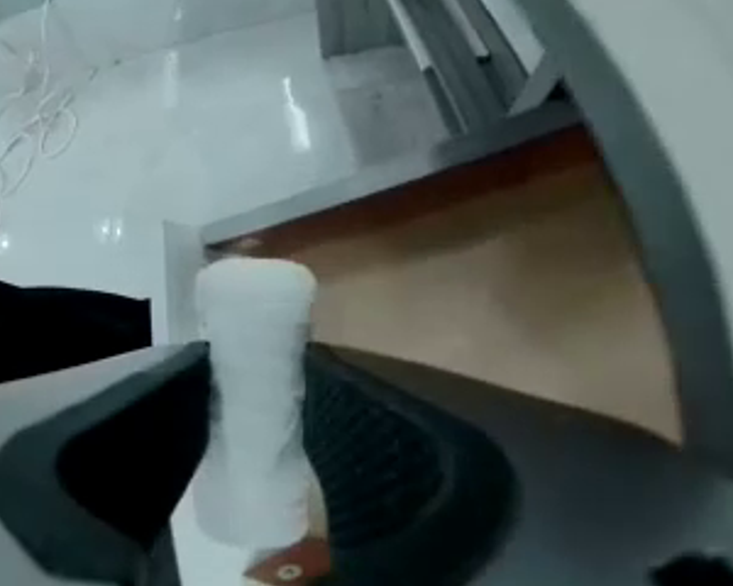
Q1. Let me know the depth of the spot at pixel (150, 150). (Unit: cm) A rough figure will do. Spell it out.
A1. Eighty centimetres.

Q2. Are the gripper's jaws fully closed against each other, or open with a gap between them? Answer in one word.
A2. Open

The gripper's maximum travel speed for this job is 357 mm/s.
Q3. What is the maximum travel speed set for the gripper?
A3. 357 mm/s

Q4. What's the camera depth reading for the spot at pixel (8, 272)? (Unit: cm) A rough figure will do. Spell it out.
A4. Seventy-two centimetres.

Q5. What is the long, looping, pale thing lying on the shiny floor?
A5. It looks like a white cable or cord.

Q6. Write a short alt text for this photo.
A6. Gripper holding a white object by an open drawer

